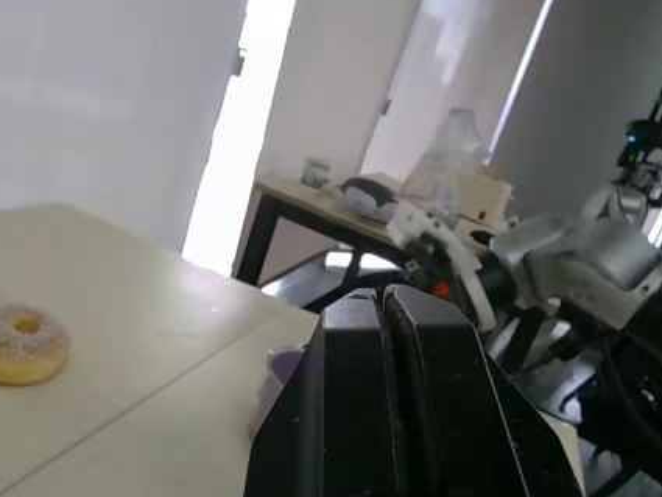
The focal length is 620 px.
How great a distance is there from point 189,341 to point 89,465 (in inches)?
8.46

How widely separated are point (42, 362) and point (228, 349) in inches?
7.87

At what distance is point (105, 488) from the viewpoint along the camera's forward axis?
1.303ft

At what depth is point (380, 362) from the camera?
70mm

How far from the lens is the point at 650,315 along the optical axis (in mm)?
395

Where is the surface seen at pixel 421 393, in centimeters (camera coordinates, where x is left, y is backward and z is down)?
(-1.0, -6.6, 1.6)

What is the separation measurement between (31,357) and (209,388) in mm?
154

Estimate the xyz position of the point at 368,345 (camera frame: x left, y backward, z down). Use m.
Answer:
(-0.004, -0.073, 0.011)

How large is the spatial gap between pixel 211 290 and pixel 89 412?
1.038ft

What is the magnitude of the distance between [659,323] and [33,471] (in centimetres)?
41.5

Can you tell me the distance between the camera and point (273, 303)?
79.9cm

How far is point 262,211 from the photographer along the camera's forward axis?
152.0cm

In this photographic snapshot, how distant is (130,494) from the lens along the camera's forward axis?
39.9 cm

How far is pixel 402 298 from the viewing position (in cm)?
8.3

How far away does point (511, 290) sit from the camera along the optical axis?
1.539 feet

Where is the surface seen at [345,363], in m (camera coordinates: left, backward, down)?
(-0.002, -0.069, 0.013)

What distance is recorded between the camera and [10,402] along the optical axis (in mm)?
443
